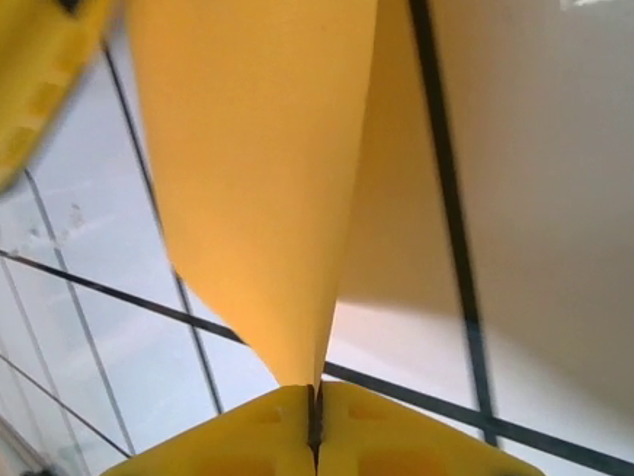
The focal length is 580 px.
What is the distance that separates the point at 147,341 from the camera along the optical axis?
0.209m

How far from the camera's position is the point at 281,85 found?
94mm

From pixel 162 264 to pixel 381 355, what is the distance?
0.277ft

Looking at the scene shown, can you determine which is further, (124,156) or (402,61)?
(124,156)

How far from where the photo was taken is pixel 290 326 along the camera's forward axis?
4.61 inches

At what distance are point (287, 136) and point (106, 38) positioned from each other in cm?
8.0

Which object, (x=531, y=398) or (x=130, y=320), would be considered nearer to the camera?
(x=531, y=398)

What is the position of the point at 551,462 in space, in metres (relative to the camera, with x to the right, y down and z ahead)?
(0.040, 0.038, 0.101)

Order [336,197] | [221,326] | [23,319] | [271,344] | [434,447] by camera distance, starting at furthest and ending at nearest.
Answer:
[23,319] → [221,326] → [271,344] → [336,197] → [434,447]

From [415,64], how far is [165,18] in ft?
0.172

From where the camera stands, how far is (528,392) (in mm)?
98

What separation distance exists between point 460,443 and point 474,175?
39mm

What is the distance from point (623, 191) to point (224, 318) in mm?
96

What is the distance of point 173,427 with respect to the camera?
0.225m

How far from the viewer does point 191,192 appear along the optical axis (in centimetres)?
13.1

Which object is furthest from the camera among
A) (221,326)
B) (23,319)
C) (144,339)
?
(23,319)

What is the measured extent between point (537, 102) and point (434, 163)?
20 mm

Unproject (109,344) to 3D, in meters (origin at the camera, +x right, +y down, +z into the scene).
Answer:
(-0.087, 0.044, 0.241)

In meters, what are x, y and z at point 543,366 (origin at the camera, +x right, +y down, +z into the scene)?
(0.036, 0.020, 0.094)

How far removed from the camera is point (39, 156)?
0.216 meters

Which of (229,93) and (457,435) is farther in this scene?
(229,93)

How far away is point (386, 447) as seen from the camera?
0.235 ft

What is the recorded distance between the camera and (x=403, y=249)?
10.5 centimetres
